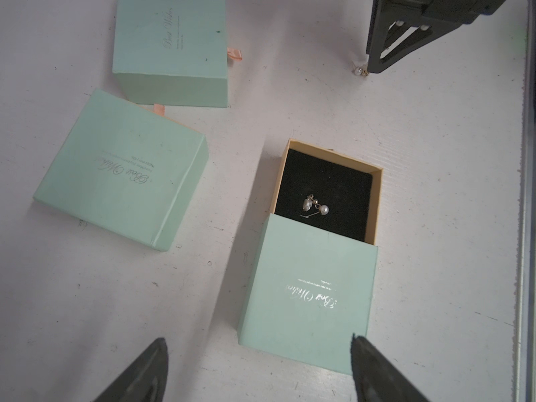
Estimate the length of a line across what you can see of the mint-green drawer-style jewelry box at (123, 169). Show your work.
Real span ≈ 8.6 cm
Opposite edges: (99, 226), (149, 111)
Apparent span = √((149 - 99)² + (226 - 111)²) = 125 px
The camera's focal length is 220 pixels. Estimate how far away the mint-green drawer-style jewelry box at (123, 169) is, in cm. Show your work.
Depth = focal length × real span / apparent span = 220 × 8.6 / 125 = 15.1 cm
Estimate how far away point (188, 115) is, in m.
0.217
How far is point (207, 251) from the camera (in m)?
0.195
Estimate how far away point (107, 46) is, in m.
0.224
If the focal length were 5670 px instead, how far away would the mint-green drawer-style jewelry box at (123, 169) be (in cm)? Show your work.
Depth = focal length × real span / apparent span = 5670 × 8.6 / 125 = 390.1 cm
